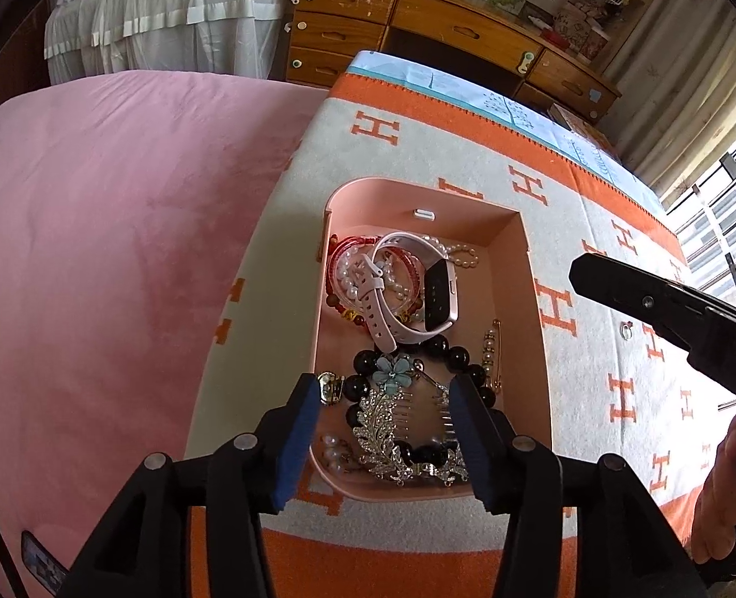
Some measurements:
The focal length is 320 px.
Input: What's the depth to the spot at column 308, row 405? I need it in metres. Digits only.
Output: 0.103
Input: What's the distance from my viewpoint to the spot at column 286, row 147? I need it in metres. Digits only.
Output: 0.422
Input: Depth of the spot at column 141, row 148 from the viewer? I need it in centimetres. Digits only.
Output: 37.5
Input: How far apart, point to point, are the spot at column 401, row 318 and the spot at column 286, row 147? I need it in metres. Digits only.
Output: 0.361
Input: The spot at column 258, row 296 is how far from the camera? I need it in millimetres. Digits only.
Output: 190
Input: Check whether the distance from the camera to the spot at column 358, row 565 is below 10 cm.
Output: nope
